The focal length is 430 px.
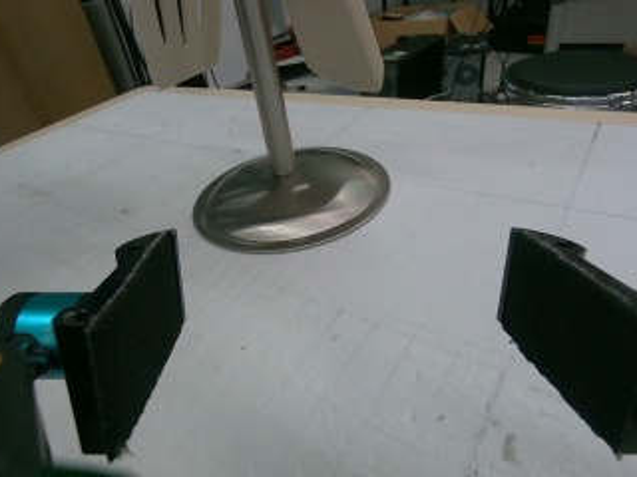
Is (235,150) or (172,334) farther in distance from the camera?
(235,150)

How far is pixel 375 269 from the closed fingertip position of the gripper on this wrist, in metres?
0.136

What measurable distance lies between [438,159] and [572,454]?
0.752 feet

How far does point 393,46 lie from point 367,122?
4.970 ft

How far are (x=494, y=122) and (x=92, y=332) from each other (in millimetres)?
382

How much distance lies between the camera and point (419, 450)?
6.32 inches

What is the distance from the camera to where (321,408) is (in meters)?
0.179

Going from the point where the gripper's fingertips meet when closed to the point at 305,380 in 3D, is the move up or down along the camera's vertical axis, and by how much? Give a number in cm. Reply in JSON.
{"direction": "down", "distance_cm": 5.7}

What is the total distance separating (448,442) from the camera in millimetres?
161

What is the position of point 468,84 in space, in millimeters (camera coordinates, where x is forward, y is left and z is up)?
(1662, -567, 584)

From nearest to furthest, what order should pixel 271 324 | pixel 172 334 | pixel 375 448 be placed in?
pixel 172 334 < pixel 375 448 < pixel 271 324

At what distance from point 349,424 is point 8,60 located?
2.089 m

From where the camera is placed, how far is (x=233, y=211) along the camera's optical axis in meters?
0.303

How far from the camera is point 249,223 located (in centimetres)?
28.9

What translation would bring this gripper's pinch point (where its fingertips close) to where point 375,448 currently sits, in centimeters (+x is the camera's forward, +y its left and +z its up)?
(5.1, -1.8, -7.3)

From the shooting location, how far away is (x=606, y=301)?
0.072 meters

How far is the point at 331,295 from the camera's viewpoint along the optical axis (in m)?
0.232

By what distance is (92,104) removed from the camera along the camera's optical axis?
6.406 feet

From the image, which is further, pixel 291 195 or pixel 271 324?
pixel 291 195

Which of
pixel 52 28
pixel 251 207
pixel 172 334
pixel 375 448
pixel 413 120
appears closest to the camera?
pixel 172 334

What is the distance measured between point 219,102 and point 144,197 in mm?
235

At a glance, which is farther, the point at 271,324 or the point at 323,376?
the point at 271,324

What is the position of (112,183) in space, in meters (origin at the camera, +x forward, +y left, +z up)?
(0.391, 0.191, 0.051)

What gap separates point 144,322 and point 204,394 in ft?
0.407

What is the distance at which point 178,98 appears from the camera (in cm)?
59.6

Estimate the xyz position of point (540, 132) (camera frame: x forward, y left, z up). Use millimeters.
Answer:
(351, -176, 85)

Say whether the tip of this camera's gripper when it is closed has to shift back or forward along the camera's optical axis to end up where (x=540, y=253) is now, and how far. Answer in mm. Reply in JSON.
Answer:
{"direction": "back", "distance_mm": 24}
